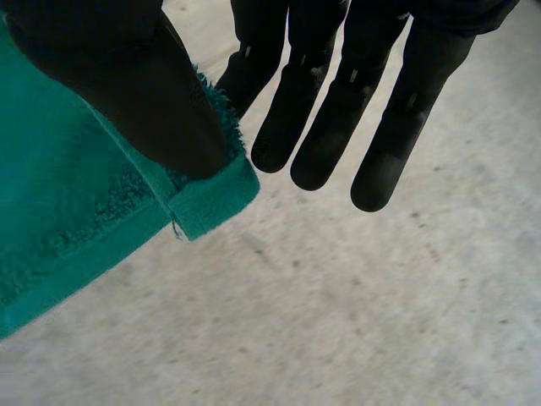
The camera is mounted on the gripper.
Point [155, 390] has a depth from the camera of 41.6 cm.
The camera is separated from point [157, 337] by 43.4 cm.
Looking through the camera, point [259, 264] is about 49.2 cm away.
